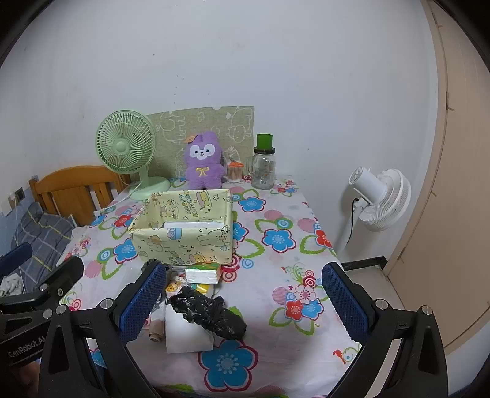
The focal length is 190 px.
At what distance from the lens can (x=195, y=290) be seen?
0.26 meters

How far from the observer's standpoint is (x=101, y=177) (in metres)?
0.70

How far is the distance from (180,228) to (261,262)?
0.18m

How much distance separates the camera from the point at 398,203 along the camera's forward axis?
528 mm

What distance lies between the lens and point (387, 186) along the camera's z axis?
1.977 ft

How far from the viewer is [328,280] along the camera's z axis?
0.09 metres

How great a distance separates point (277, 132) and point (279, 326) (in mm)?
660

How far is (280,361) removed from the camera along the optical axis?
20.5cm

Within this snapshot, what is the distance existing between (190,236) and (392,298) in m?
1.44

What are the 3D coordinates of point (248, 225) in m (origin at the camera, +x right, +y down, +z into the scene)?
(0.012, 0.040, 0.487)

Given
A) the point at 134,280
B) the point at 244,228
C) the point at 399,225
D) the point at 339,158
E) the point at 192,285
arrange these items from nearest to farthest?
the point at 192,285
the point at 134,280
the point at 244,228
the point at 339,158
the point at 399,225

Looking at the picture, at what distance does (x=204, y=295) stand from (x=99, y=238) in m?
0.40

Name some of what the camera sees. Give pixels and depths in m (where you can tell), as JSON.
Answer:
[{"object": "green-and-white tissue pack", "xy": [204, 274], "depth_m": 0.290}, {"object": "green-lidded glass jar", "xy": [264, 165]}, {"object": "purple plush", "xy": [204, 161], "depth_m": 0.626}, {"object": "green desk fan", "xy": [125, 146], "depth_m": 0.469}, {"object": "white floor fan", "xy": [383, 199], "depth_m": 0.608}, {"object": "white folded cloth", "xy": [187, 334], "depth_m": 0.223}]

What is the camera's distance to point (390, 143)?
693 mm

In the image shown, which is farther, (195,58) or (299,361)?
(195,58)

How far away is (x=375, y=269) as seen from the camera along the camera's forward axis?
3.864 ft

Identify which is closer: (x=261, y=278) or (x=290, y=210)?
(x=261, y=278)

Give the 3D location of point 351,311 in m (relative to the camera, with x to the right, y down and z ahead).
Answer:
(0.049, 0.046, 0.066)
